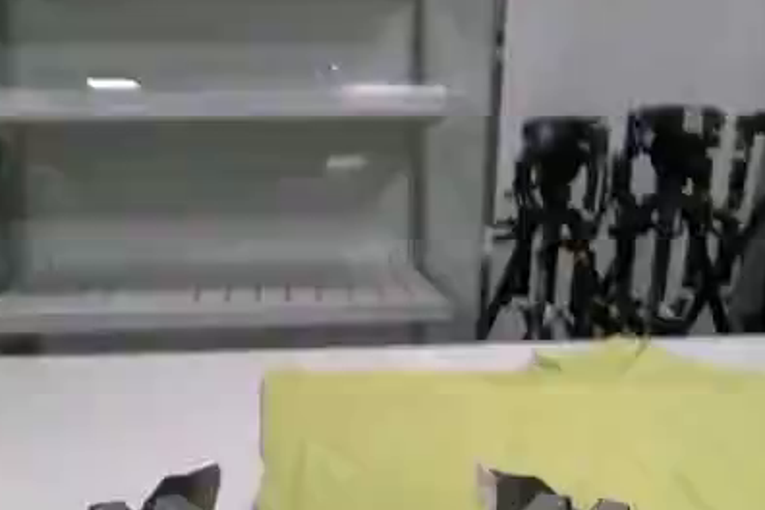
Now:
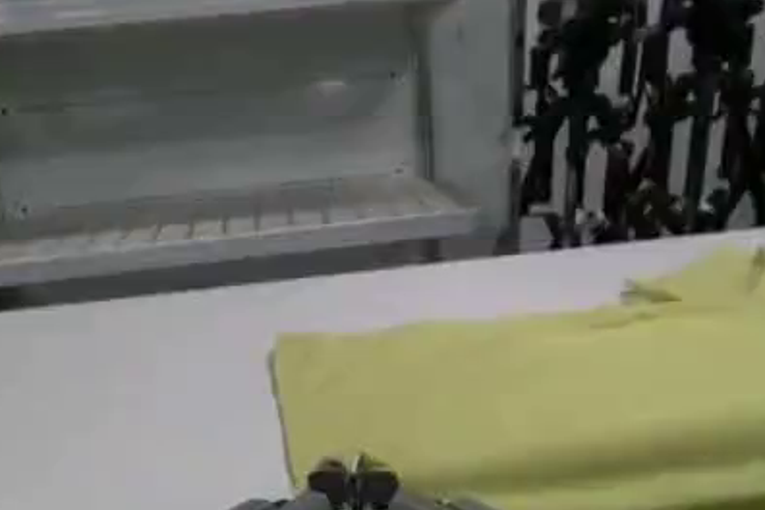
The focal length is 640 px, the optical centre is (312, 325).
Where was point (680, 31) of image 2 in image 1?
[644, 158]
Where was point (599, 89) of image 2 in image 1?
[571, 202]
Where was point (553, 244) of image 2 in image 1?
[525, 335]
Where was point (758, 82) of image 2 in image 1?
[717, 206]
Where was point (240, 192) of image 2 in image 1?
[246, 266]
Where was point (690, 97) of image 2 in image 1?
[654, 215]
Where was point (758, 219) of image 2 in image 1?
[717, 328]
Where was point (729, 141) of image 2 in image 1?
[691, 257]
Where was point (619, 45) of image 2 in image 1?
[584, 166]
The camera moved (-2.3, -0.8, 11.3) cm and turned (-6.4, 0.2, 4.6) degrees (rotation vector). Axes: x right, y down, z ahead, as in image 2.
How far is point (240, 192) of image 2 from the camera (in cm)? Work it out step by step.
Same point in image 1: (246, 266)
Lens distortion: small
Without the rotation = (246, 266) rotated by (6.4, -0.2, -4.6) degrees = (235, 199)
Disparity in y = 199 − 192 = 7 px, too small to triangulate
Depth ≈ 132.2 cm
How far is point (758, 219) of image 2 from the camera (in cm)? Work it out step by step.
Same point in image 1: (717, 328)
Lens distortion: small
Without the rotation = (717, 328) rotated by (6.4, -0.2, -4.6) degrees = (713, 224)
Disparity in x = 713 − 758 = -45 px
Pixels from centre = 713 − 312 = 401 px
Depth = (focal length × move right − pixels from centre × move ahead) ÷ disparity = (640 × (-2.3) − 401 × 11.3) ÷ (-45) = (-1472 − 4531.3) ÷ (-45) = -6003.3 ÷ (-45) = 133.4 cm
